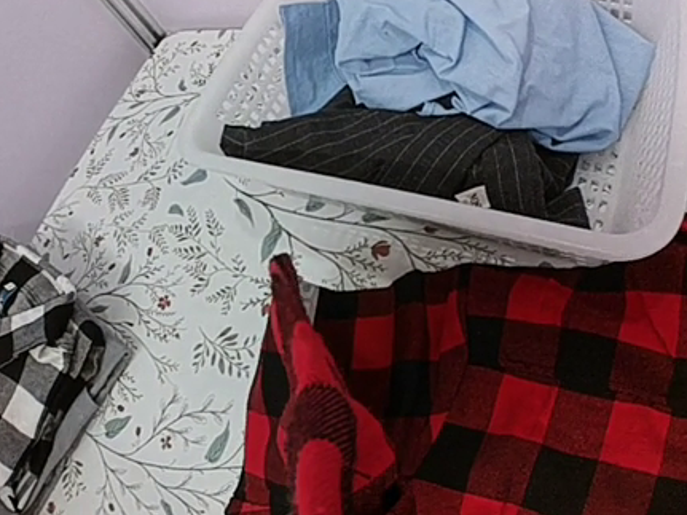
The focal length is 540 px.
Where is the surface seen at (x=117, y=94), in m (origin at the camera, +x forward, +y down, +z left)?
(0.709, -0.234, 0.322)

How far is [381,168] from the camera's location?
1.180ft

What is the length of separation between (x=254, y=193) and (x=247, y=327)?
0.422 ft

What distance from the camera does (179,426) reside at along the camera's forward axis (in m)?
0.41

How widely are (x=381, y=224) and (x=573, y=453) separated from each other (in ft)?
0.72

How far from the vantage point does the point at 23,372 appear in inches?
16.48

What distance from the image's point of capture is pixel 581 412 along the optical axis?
1.003 ft

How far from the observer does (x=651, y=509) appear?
0.854 feet

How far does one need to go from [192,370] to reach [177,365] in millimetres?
17

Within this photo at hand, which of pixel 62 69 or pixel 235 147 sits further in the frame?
pixel 62 69

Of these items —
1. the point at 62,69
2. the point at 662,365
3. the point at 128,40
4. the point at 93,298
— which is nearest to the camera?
the point at 662,365

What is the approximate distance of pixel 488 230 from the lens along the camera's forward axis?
0.27m

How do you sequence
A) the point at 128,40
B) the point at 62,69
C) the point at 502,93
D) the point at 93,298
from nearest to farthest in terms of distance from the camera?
the point at 502,93 < the point at 93,298 < the point at 62,69 < the point at 128,40

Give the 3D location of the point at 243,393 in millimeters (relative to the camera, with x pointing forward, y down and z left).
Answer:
(398, 103, 75)

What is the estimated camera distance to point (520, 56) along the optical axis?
32.2cm

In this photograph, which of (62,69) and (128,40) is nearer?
(62,69)

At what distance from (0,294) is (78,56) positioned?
1.177 feet

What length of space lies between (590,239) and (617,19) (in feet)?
0.73

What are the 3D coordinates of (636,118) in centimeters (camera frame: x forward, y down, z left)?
(35.7, -10.2, -21.9)

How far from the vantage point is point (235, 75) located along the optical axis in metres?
0.41

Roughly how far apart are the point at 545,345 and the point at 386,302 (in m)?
0.12

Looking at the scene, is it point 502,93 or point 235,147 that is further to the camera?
point 235,147

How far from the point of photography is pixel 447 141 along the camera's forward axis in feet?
1.13
